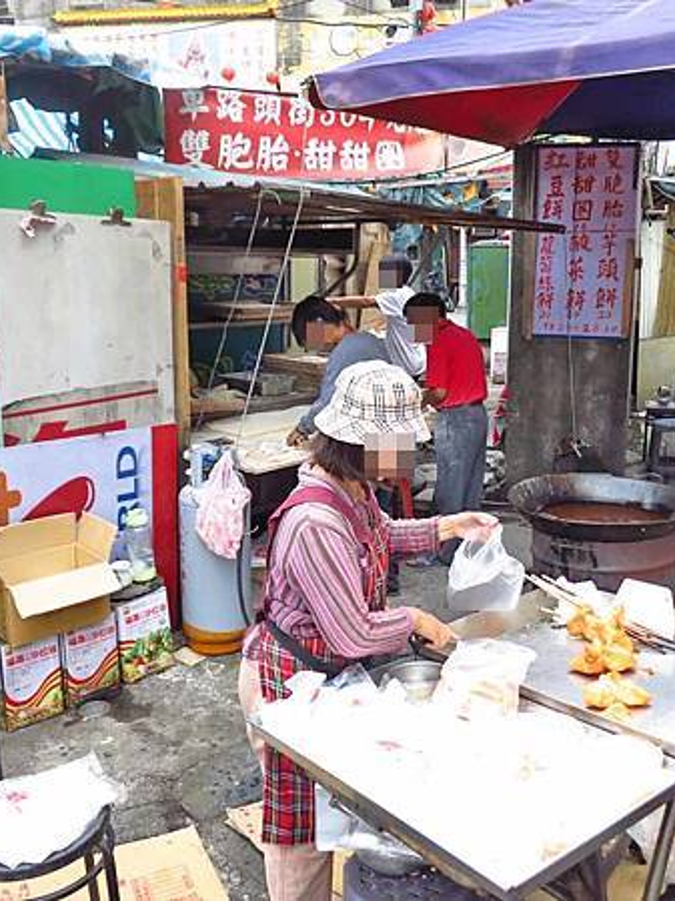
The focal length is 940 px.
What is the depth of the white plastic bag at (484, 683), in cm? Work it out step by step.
Opposite edges: (432, 701), (535, 654)
True span ≈ 31.4 cm
Span in pixels = √((535 − 432)² + (701 − 654)²) = 113 px
Distance = focal length × true span / span in pixels = 940 × 31.4 / 113 = 261.2 cm
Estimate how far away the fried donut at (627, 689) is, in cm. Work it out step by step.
Opposite edges: (605, 675), (645, 707)
True span ≈ 14.6 cm
Span in pixels = √((645 − 605)² + (707 − 675)²) = 51 px
Distance = focal length × true span / span in pixels = 940 × 14.6 / 51 = 269.1 cm
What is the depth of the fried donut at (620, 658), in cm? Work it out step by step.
Opposite edges: (603, 659), (637, 659)
True span ≈ 10.7 cm
Span in pixels = 637 − 603 = 34 px
Distance = focal length × true span / span in pixels = 940 × 10.7 / 34 = 295.8 cm
